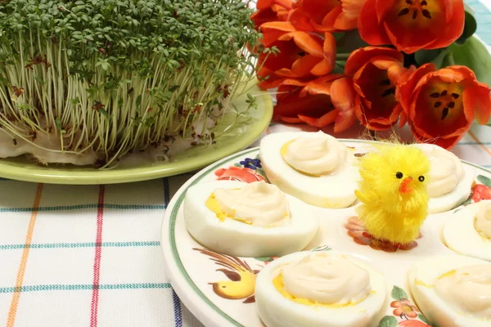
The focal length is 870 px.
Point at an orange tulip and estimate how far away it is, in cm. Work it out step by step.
Position in the image: (317, 102)
Opposite edges: (277, 100), (352, 104)
Apparent size = sqrt((352 - 277)**2 + (104 - 100)**2) = 75 px
Actual size ~ 4.5 cm
Depth = focal length * actual size / apparent size = 870 * 4.5 / 75 = 52.2 cm
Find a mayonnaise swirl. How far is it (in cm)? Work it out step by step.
Position in the image: (326, 279)
Opposite edges: (282, 274), (370, 284)
Apparent size = sqrt((370 - 282)**2 + (284 - 274)**2) = 89 px
Actual size ~ 3.3 cm
Depth = focal length * actual size / apparent size = 870 * 3.3 / 89 = 32.3 cm
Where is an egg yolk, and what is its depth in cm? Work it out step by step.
Position in the image: (306, 301)
Opposite edges: (273, 285), (362, 301)
Apparent size = sqrt((362 - 273)**2 + (301 - 285)**2) = 90 px
Actual size ~ 3.4 cm
Depth = focal length * actual size / apparent size = 870 * 3.4 / 90 = 32.9 cm
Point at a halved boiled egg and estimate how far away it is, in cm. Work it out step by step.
Position in the image: (247, 218)
Opposite edges: (183, 208), (316, 230)
Apparent size = sqrt((316 - 183)**2 + (230 - 208)**2) = 135 px
Actual size ~ 5.6 cm
Depth = focal length * actual size / apparent size = 870 * 5.6 / 135 = 36.1 cm
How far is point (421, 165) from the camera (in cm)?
36.3
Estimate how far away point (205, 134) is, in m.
0.452
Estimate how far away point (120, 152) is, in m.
0.435
